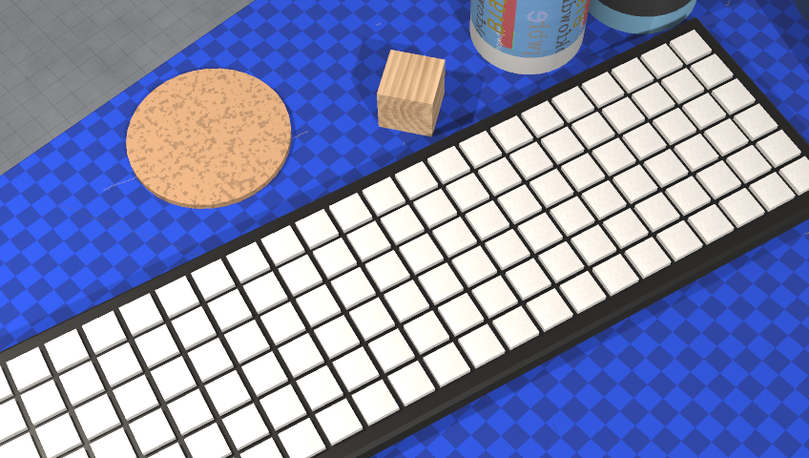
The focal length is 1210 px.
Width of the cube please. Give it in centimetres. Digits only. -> 3.4
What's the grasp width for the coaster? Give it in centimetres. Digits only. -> 8.7
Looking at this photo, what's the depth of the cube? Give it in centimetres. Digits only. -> 62.8
